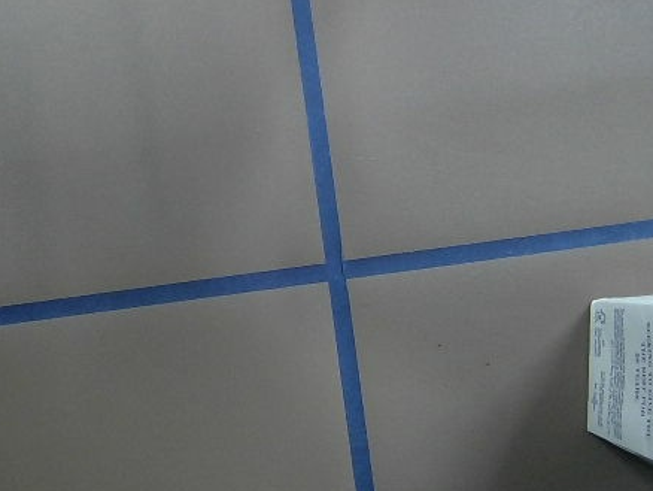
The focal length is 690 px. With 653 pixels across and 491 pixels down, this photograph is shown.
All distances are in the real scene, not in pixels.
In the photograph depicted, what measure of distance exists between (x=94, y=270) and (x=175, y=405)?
0.08 m

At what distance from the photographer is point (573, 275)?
0.38m

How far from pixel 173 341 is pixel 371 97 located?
16.5 cm

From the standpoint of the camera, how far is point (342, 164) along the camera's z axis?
369mm

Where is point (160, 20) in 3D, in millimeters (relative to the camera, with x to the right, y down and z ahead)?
(-87, -118, 367)

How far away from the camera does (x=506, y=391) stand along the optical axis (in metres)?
0.37

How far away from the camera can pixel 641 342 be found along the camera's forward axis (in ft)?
1.06

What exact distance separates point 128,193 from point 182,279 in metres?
0.05

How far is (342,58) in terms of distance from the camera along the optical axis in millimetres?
372

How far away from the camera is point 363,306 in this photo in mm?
367

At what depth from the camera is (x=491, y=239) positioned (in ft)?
1.22

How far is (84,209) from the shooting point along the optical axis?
359 mm

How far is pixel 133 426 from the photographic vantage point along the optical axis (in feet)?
1.16

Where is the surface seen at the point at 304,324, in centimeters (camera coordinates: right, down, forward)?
(-1.1, 4.2, 36.4)

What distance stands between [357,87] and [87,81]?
0.465 feet

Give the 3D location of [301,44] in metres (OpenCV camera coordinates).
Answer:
(-0.013, -0.105, 0.371)

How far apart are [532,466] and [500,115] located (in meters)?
0.19

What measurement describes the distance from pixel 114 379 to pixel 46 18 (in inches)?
7.59
